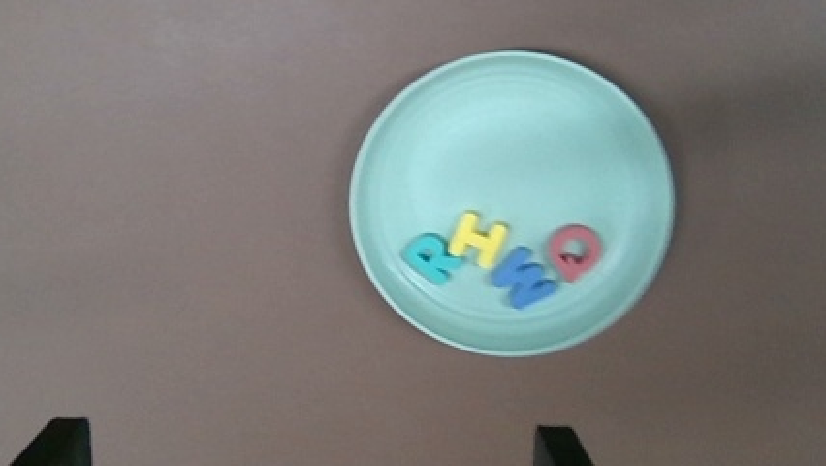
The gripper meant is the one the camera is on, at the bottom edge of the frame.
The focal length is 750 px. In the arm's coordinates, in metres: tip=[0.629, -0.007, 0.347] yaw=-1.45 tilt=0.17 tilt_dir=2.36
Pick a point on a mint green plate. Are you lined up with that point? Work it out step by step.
Mint green plate: pixel (524, 140)
Where the gripper would land: (416, 171)
Error right in the image ≈ 0.070 m
Error up in the image ≈ 0.021 m
Image right, in the arm's axes = (cos(yaw), sin(yaw)) = (cos(-1.45), sin(-1.45)) = (0.121, -0.993)
Image up, in the arm's axes = (-sin(yaw), cos(yaw)) = (0.993, 0.121)
Move = error right × image right + error up × image up = 0.070 × (0.121, -0.993) + 0.021 × (0.993, 0.121) = (0.029, -0.067) m
Goal = tip + move = (0.629, -0.007) + (0.029, -0.067) = (0.658, -0.074) m
Distance to move = √(0.029² + (-0.067)²) = 0.073 m
Lined up (within 0.02 m)? 0.073 ≥ 0.02, so no
